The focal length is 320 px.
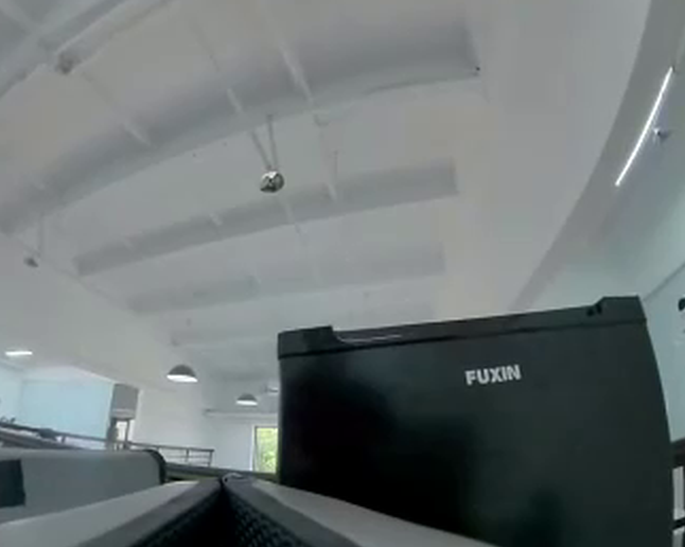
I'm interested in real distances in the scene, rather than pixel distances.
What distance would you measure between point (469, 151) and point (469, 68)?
0.848 meters

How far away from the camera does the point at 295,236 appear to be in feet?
13.883

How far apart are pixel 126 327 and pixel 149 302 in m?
0.948

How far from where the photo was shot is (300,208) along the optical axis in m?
3.873

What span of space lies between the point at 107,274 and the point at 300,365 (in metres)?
5.508

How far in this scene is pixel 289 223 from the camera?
3.883m

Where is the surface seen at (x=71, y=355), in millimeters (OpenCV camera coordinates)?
(-4934, 1464, 4354)

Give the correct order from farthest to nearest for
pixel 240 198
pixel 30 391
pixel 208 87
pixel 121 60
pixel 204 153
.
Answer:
pixel 30 391 > pixel 240 198 > pixel 204 153 > pixel 208 87 > pixel 121 60

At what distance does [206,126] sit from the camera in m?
2.654

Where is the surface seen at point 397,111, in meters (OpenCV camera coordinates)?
(0.552, -1.453, 2.920)

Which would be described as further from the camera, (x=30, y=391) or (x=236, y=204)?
(x=30, y=391)

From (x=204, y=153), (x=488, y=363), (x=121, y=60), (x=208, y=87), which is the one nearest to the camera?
(x=488, y=363)

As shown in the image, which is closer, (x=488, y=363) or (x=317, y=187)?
(x=488, y=363)

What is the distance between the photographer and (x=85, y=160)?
2.536m

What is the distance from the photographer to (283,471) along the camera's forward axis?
27.7cm

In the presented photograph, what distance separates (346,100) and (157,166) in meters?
1.848

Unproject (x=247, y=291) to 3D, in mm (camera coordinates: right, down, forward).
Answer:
(-1551, 286, 5140)

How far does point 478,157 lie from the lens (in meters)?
3.036

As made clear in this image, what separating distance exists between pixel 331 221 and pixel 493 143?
81.16 inches

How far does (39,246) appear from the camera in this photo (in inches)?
114.11

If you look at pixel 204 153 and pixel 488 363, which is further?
pixel 204 153

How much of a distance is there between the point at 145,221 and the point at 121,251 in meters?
0.887

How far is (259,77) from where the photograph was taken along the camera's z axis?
7.882ft
